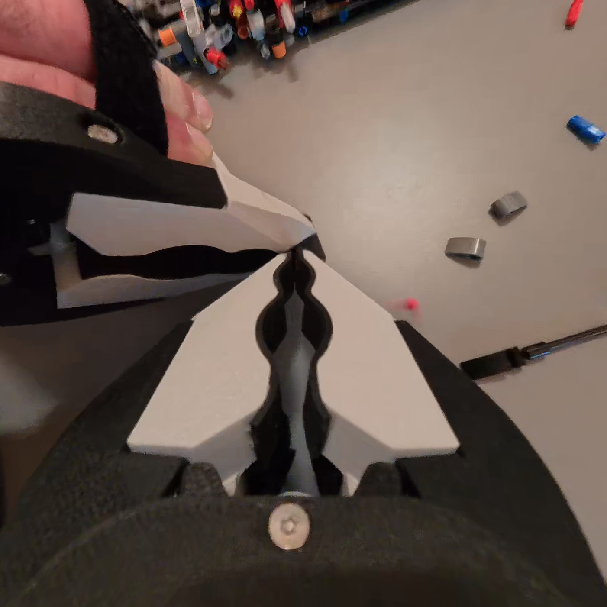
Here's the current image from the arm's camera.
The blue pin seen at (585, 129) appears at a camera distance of 15.5 cm.
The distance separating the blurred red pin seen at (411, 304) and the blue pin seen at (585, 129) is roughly 11.0 cm.
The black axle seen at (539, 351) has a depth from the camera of 14.0 cm.
